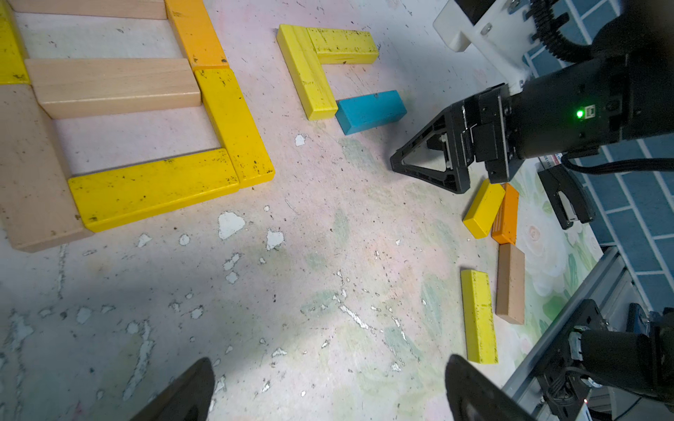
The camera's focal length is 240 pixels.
Query: from the fingertips, is the teal block near x=368, y=111 under 10 cm away
Write 1 for yes and 0 for no.
Result: 0
